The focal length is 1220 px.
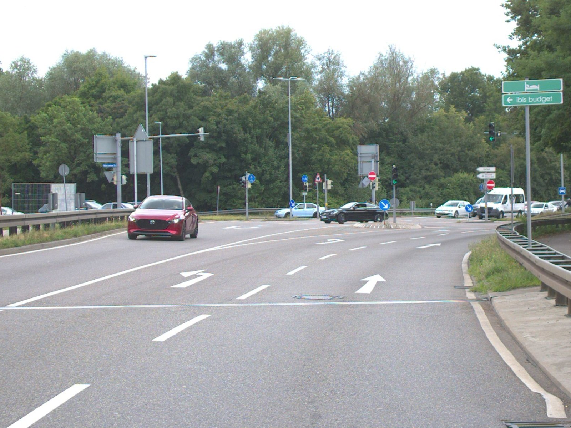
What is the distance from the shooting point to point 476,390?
10.0 meters

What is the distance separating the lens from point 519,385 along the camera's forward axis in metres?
10.1

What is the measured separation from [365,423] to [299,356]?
11.0 feet

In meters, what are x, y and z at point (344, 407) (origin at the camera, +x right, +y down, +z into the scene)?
(0.43, 1.41, 8.95)

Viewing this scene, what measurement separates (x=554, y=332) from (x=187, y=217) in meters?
26.6

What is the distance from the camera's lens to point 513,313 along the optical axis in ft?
52.7

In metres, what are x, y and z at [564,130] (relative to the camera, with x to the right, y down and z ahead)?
(10.39, -3.09, 45.61)

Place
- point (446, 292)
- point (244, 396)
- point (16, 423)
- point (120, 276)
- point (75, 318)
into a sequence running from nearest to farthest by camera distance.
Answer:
point (16, 423), point (244, 396), point (75, 318), point (446, 292), point (120, 276)

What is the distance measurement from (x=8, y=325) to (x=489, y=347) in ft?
17.7

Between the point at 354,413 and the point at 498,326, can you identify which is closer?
the point at 354,413

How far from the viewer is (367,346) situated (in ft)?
41.8

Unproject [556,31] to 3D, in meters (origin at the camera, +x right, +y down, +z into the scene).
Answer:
(10.89, -7.30, 49.15)

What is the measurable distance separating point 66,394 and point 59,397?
0.15 metres

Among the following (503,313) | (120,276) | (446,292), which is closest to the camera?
(503,313)

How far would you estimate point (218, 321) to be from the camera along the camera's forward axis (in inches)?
578

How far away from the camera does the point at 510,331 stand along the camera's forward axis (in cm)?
1430

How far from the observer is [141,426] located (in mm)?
7974

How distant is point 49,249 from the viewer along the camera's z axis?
29.9m

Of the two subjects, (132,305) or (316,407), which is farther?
(132,305)

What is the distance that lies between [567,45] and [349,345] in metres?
33.2

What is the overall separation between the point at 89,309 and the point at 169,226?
923 inches

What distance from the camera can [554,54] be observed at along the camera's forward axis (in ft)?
140

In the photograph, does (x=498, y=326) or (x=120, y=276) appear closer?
(x=498, y=326)
